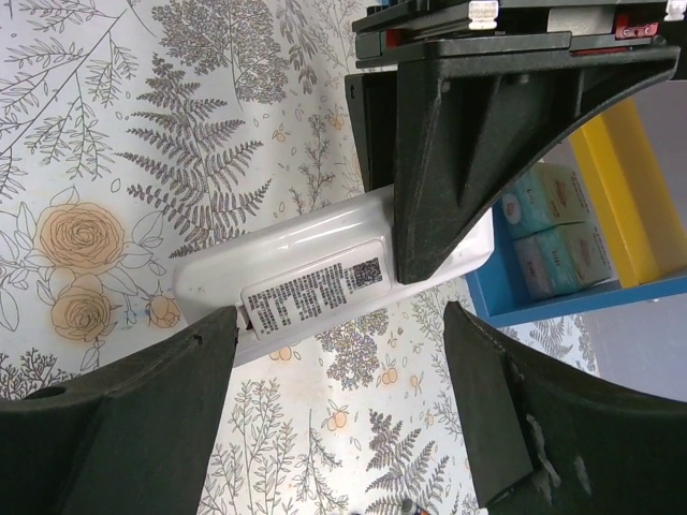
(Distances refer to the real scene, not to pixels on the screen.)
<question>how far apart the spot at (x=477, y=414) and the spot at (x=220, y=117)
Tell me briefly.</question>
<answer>26.1 centimeters or so.</answer>
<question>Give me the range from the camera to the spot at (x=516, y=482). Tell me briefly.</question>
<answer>Estimated at 8.8 centimeters.</answer>
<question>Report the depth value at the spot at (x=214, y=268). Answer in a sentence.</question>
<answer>I'd estimate 14.1 centimeters.</answer>
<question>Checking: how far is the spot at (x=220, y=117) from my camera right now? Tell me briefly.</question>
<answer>Approximately 29.5 centimeters.</answer>
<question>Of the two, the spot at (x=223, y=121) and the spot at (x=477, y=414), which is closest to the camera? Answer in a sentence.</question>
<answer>The nearer one is the spot at (x=477, y=414).</answer>
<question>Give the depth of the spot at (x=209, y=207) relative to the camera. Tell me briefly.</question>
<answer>Roughly 27.0 centimeters.</answer>
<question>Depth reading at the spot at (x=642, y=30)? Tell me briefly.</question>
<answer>14.4 centimeters.</answer>
